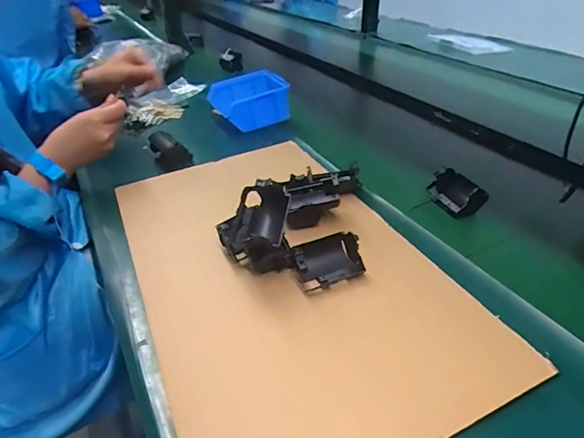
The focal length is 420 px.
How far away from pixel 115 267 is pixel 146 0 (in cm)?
197.7

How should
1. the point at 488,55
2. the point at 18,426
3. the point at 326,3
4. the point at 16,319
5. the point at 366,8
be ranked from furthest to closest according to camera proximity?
1. the point at 326,3
2. the point at 366,8
3. the point at 488,55
4. the point at 18,426
5. the point at 16,319

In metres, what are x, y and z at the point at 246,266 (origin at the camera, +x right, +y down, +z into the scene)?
(-0.052, 0.054, 0.478)

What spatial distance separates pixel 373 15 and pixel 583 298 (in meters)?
1.192

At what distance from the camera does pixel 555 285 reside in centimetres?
55.7

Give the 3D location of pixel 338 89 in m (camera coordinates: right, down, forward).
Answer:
(0.170, -0.472, 1.525)

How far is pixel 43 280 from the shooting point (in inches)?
26.12

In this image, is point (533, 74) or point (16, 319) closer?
point (16, 319)

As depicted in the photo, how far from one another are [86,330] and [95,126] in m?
0.336

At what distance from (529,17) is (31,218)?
7.517ft

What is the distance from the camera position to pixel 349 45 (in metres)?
1.517

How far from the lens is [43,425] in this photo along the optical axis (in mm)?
750

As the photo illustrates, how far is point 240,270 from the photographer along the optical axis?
0.476 m

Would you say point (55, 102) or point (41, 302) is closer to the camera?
point (41, 302)

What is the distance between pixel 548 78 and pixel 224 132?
99.2 centimetres

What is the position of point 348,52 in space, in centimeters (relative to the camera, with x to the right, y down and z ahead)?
(20.8, -61.1, 153.6)

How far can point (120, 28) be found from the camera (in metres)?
1.810

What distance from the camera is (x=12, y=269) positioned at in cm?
58.2

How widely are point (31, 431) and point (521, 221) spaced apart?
877 mm

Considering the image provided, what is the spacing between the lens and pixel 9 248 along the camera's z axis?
57.9cm

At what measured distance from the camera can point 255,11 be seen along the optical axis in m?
2.291

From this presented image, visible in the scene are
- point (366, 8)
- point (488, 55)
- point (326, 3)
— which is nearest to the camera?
point (488, 55)

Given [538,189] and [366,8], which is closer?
[538,189]
